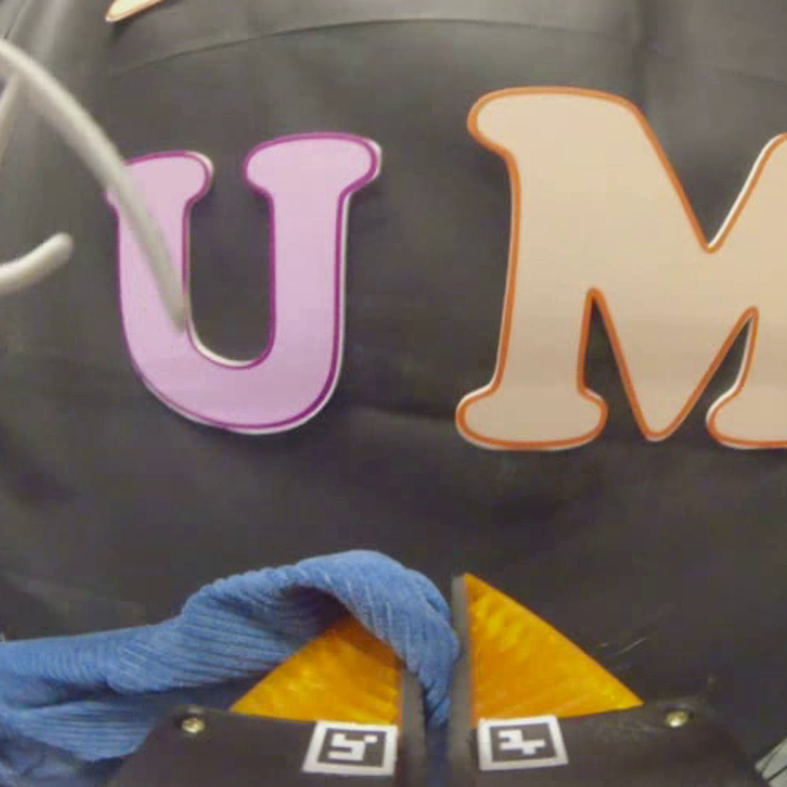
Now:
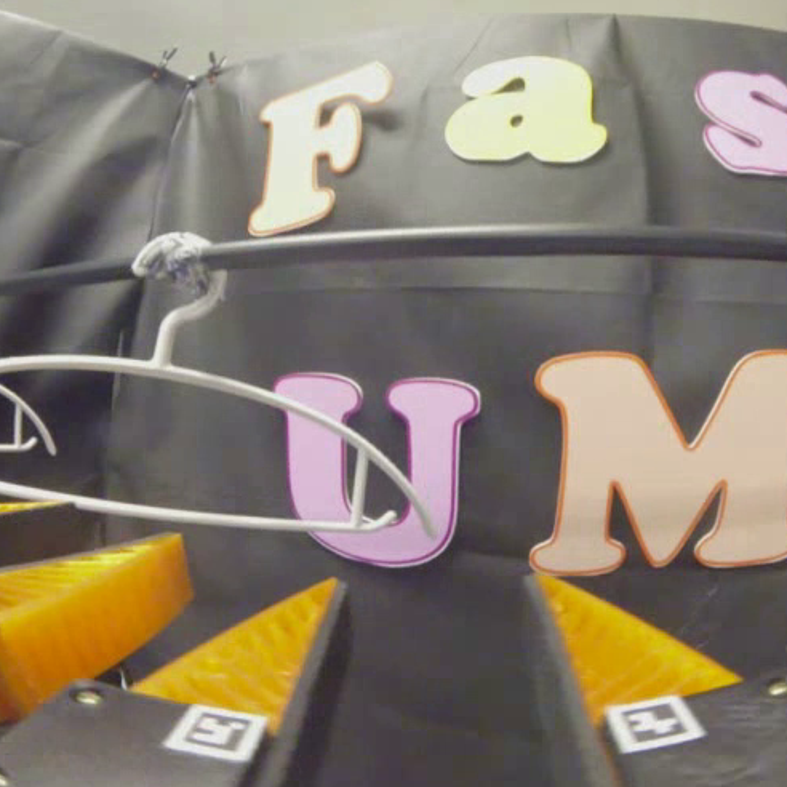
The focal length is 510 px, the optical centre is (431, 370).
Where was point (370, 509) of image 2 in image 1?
[225, 344]
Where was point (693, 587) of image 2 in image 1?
[697, 479]
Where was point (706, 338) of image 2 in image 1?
[719, 112]
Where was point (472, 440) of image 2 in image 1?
[369, 225]
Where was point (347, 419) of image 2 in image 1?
[191, 209]
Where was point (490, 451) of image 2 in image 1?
[399, 246]
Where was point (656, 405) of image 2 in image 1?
[659, 172]
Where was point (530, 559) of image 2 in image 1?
[458, 418]
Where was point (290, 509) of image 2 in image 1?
[123, 352]
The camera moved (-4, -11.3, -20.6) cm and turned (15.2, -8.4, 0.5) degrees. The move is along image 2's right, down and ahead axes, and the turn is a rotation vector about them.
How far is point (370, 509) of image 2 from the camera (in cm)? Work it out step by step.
In image 1: (225, 344)
Lens distortion: too large to triangulate
Depth by eye ≈ 62.3 cm
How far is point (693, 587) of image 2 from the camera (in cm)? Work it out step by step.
In image 1: (697, 479)
Lens distortion: too large to triangulate
Depth by eye ≈ 49.3 cm
